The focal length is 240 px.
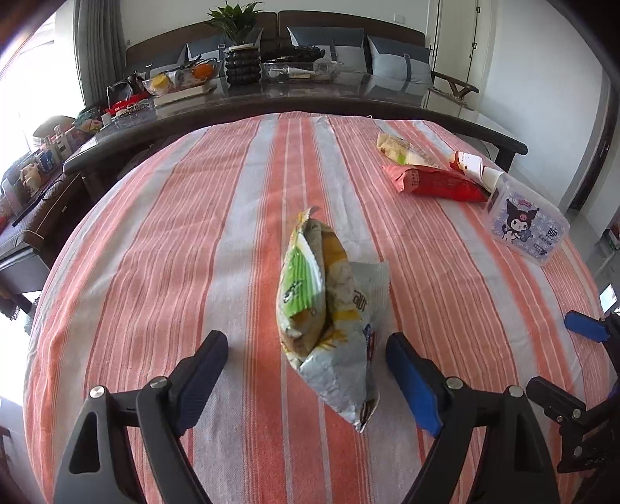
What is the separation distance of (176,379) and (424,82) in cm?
221.4

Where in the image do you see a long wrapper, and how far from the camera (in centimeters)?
(434, 182), 18.9 centimeters

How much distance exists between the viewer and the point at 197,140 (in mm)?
282

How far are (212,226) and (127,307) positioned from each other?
8.8 cm

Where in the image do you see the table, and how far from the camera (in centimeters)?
(155,240), 16.1 centimeters

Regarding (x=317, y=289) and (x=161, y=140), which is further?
(x=161, y=140)

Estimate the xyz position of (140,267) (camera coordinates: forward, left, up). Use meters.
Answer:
(0.145, 0.121, 0.000)

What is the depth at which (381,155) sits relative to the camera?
0.832ft

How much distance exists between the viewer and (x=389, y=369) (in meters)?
0.108

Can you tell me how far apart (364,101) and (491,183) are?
293 millimetres

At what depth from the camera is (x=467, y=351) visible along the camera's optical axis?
111 mm

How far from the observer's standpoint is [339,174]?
0.219 metres

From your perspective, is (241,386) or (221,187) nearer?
(241,386)

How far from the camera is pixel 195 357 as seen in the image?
8.7 centimetres

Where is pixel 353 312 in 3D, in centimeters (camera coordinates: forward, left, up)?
(8.9, -1.8, -1.7)

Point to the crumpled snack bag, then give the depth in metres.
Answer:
(329, 310), 0.089 metres

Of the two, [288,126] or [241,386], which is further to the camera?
[288,126]

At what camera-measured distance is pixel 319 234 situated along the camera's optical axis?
10.8cm

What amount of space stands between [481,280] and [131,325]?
0.244 metres

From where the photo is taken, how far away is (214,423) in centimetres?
9.0
